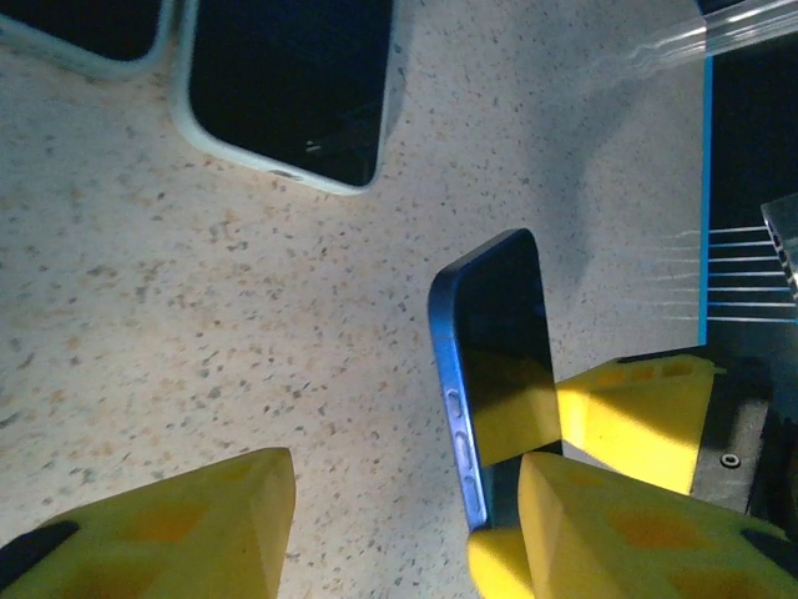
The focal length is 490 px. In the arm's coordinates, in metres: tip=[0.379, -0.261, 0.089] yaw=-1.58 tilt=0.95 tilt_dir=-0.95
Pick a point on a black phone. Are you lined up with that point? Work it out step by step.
Black phone: at (489, 330)
Going straight down, the gripper lands at: (217, 418)
Offset right in the picture: about 0.049 m
Offset up in the picture: about 0.026 m
Picture right, in the arm's axes = (cos(yaw), sin(yaw)) = (cos(-1.58), sin(-1.58)) = (-0.009, -1.000)
Picture up, in the arm's axes = (-sin(yaw), cos(yaw)) = (1.000, -0.009)
Move = offset right * picture right + offset up * picture up = 0.049 * (-0.009, -1.000) + 0.026 * (1.000, -0.009) = (0.026, -0.049) m
Target = tip + move = (0.379, -0.261) + (0.026, -0.049) = (0.405, -0.310) m
Length of the move = sqrt(0.026^2 + (-0.049)^2) = 0.055 m
Lined up (within 0.02 m)? 0.055 >= 0.02, so no
